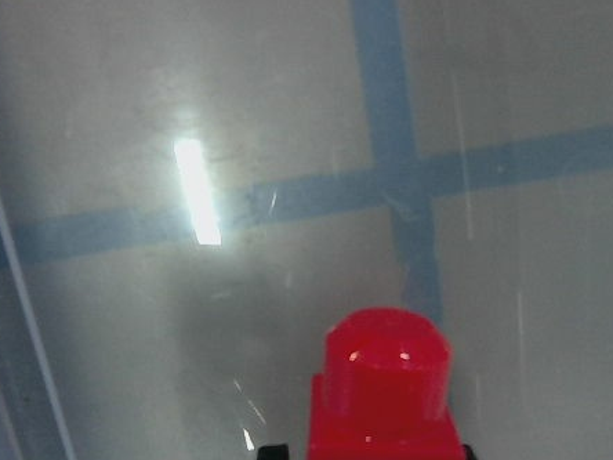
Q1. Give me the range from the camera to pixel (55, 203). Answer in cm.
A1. 14.8 cm

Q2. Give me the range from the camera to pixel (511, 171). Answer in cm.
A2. 14.5 cm

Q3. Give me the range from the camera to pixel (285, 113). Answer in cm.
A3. 14.2 cm

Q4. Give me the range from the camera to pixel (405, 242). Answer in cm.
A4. 14.9 cm

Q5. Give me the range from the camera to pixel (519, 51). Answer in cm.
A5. 13.9 cm

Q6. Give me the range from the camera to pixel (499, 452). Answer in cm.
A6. 16.3 cm

